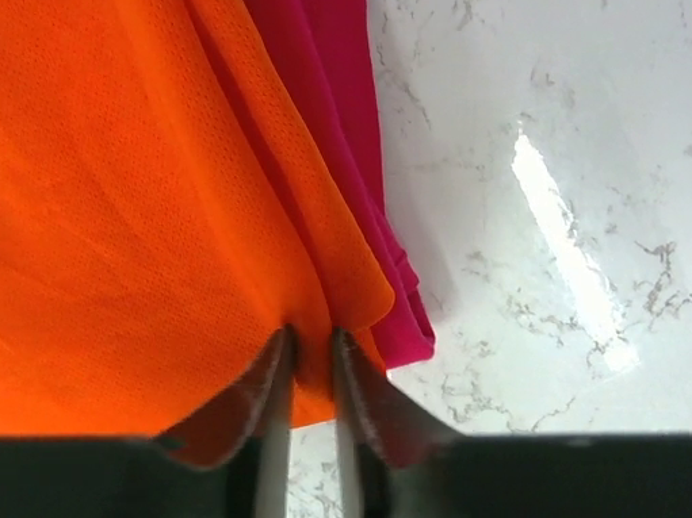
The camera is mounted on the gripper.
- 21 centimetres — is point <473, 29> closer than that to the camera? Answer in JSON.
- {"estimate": true}
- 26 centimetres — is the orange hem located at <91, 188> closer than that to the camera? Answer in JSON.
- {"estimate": true}
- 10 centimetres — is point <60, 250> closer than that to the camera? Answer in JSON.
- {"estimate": false}
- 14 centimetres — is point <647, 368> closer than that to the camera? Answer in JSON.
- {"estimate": false}
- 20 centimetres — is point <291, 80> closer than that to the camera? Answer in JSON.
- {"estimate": true}
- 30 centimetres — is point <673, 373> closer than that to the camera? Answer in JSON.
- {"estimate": true}
